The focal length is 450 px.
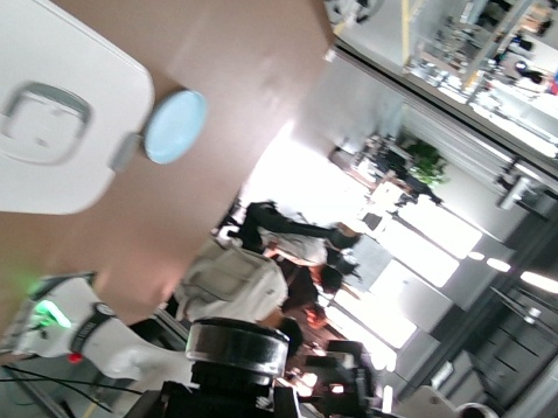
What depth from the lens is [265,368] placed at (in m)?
0.146

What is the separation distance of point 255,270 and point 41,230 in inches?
56.99

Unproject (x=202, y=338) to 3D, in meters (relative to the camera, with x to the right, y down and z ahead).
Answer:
(-0.026, 0.043, 0.148)

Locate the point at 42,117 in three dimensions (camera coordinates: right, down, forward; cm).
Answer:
(-26.5, -10.3, 49.5)

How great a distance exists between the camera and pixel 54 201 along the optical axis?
0.589 m

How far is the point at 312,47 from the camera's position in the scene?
1.430 metres

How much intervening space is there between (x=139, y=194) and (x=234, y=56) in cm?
39.4

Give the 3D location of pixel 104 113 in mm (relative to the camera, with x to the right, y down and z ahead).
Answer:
(-226, -123, 579)

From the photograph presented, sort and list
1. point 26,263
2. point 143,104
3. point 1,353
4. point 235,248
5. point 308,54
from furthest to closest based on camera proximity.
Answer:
point 235,248
point 308,54
point 1,353
point 26,263
point 143,104

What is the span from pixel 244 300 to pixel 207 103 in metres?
1.242

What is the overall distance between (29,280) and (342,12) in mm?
1141

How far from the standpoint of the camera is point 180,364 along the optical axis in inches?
38.98

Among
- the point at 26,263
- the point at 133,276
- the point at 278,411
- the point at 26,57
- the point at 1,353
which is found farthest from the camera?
the point at 133,276

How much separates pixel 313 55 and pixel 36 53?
113.7 centimetres

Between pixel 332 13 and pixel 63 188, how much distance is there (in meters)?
1.076

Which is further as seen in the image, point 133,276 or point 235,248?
point 235,248

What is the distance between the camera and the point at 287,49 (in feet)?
4.259

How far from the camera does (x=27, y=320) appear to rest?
0.965 metres

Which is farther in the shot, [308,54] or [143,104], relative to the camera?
[308,54]

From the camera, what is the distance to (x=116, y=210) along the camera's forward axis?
1.030 m

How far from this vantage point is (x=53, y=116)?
0.507 meters

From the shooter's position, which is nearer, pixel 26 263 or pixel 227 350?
pixel 227 350

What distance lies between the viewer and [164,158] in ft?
3.443
